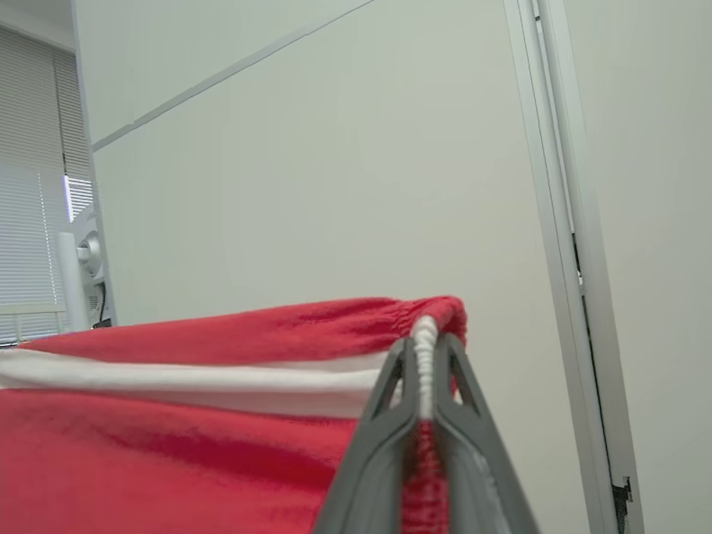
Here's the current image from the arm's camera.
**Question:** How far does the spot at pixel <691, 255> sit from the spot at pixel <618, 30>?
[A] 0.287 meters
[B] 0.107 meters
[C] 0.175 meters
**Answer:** [A] 0.287 meters

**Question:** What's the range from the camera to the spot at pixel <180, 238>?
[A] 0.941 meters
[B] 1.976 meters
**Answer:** [A] 0.941 meters

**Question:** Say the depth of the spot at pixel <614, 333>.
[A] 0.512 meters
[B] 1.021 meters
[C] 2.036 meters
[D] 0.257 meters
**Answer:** [A] 0.512 meters

